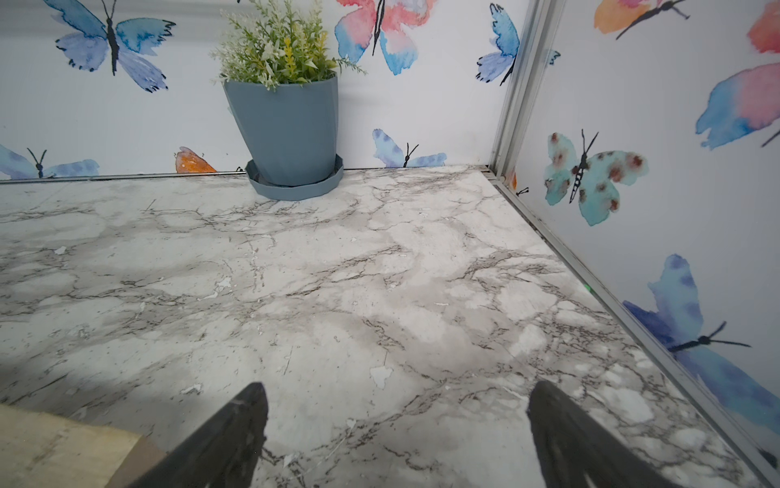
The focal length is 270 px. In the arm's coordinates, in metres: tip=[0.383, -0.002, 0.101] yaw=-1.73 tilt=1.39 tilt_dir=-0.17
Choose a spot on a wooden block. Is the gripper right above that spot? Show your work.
Wooden block: pixel (69, 454)
Spot straight below the gripper: (383, 484)
Gap right in the picture ≈ -0.140 m
Gap up in the picture ≈ -0.003 m
Picture right, in the arm's axes = (cos(yaw), sin(yaw)) = (cos(-1.73), sin(-1.73)) = (-0.159, -0.987)
Picture up, in the arm's axes = (-sin(yaw), cos(yaw)) = (0.987, -0.159)
Move = gap right × picture right + gap up × picture up = -0.140 × (-0.159, -0.987) + (-0.003) × (0.987, -0.159) = (0.019, 0.139) m
Target = tip + move = (0.383, -0.002) + (0.019, 0.139) = (0.402, 0.137) m
Distance to move = √(0.019² + 0.139²) = 0.140 m
Lined up (within 0.02 m)? 0.140 ≥ 0.02, so no
